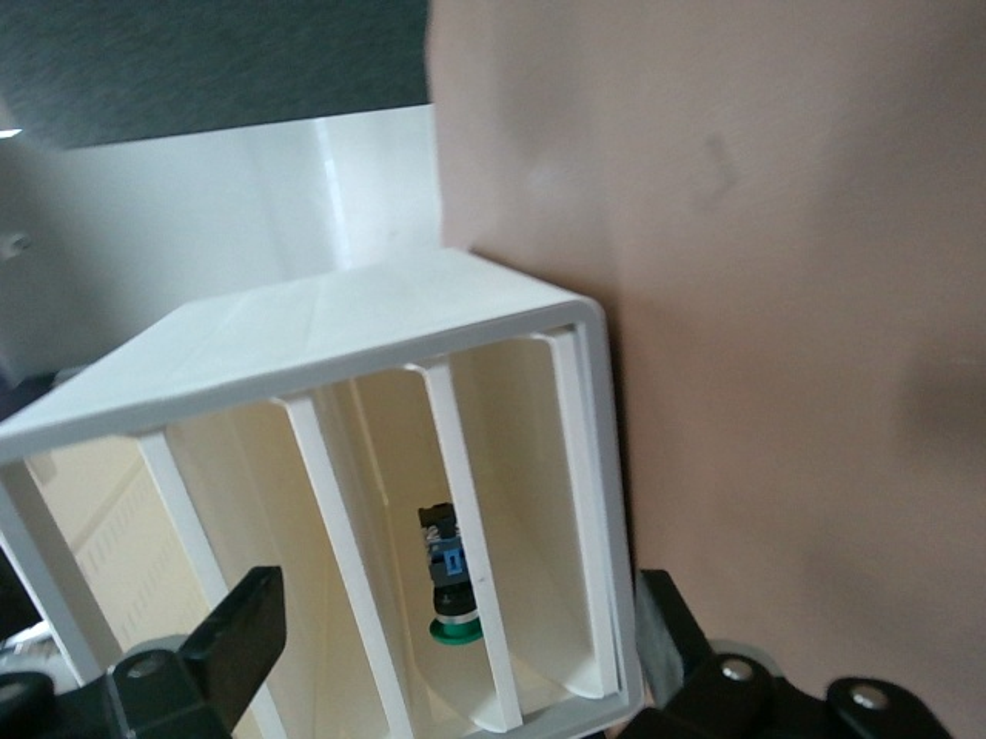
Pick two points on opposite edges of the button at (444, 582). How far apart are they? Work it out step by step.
Actual size ≈ 8.4 cm
Endpoints: (429, 508), (458, 644)
Size in the image = sqrt((458 - 429)^2 + (644 - 508)^2) = 139 px
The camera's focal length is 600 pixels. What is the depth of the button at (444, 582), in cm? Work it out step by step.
Depth = focal length * actual size / size in the image = 600 * 8.4 / 139 = 36.3 cm
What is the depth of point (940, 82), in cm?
12.5
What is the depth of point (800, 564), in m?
0.203
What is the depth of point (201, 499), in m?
0.294
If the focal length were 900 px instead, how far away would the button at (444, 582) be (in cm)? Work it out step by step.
Depth = focal length * actual size / size in the image = 900 * 8.4 / 139 = 54.4 cm
